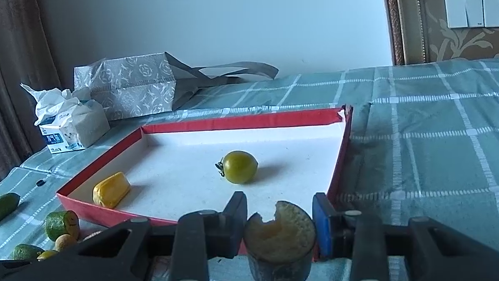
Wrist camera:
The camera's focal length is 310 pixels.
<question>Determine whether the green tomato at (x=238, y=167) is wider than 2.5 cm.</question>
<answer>yep</answer>
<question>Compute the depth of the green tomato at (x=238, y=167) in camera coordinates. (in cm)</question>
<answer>approximately 30.2 cm</answer>
